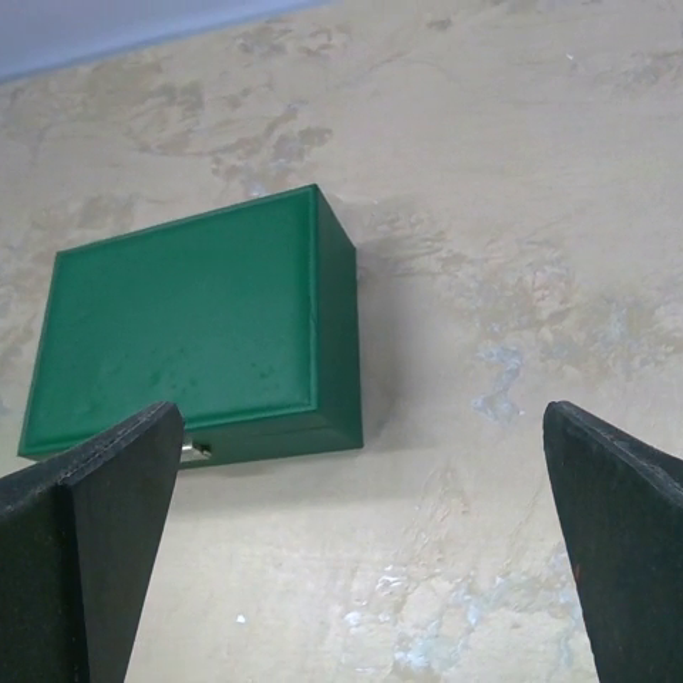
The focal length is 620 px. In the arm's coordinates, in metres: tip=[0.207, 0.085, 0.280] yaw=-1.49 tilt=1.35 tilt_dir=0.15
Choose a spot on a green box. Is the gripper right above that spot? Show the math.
Green box: at (202, 305)
Spot straight below the gripper: (501, 556)
Offset right in the picture ≈ -0.177 m
Offset up in the picture ≈ 0.162 m
Picture right, in the arm's axes = (cos(yaw), sin(yaw)) = (cos(-1.49), sin(-1.49)) = (0.081, -0.997)
Picture up, in the arm's axes = (-sin(yaw), cos(yaw)) = (0.997, 0.081)
Move = offset right × picture right + offset up × picture up = -0.177 × (0.081, -0.997) + 0.162 × (0.997, 0.081) = (0.147, 0.190) m
Target = tip + move = (0.207, 0.085) + (0.147, 0.190) = (0.354, 0.275) m
Length of the move = √(0.147² + 0.190²) = 0.240 m
Lined up (within 0.02 m)? 0.240 ≥ 0.02, so no
